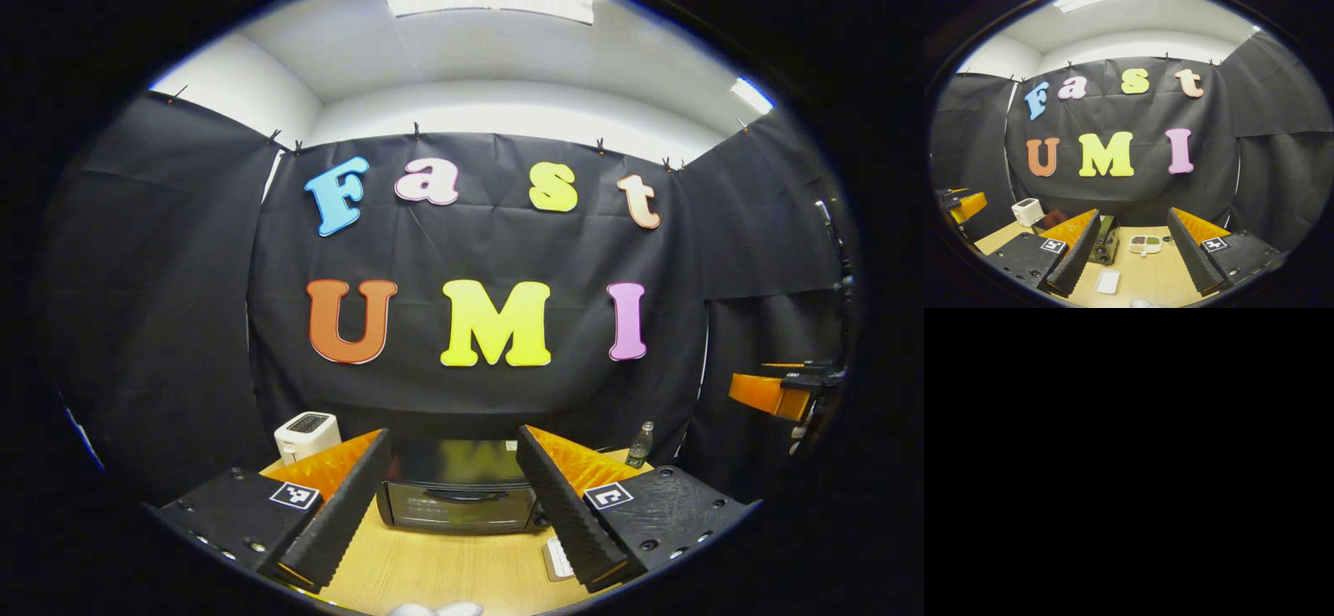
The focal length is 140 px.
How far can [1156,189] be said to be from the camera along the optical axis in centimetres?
79.1

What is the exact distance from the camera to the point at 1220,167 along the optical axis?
29.46 inches

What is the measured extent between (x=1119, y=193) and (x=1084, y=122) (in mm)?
564

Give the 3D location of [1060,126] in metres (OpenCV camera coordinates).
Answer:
(-0.473, -0.215, 0.851)

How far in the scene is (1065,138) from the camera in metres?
0.852

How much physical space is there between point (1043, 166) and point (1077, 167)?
11.30 inches

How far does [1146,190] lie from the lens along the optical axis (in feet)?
2.606

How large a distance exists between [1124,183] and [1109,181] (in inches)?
3.48

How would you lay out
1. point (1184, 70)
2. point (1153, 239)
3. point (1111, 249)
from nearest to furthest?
point (1111, 249)
point (1153, 239)
point (1184, 70)

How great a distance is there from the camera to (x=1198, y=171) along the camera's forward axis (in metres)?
0.774

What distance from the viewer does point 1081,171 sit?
0.845 metres

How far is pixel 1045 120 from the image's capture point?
85.6 cm

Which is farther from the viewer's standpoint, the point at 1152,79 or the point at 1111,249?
the point at 1152,79

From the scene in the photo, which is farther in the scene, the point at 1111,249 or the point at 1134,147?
the point at 1134,147

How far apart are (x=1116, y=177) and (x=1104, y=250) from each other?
0.509m

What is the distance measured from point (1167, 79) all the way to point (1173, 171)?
2.343 feet

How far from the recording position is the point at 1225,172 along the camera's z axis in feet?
2.430

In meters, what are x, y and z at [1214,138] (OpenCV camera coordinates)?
(0.559, -0.118, 0.760)

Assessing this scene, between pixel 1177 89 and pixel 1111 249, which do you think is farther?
pixel 1177 89

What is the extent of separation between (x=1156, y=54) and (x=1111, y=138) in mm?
889

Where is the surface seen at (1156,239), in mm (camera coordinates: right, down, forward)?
(142, 492, 565)

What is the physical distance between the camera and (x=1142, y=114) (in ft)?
2.690

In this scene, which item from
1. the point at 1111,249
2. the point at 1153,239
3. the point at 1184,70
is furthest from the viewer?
the point at 1184,70
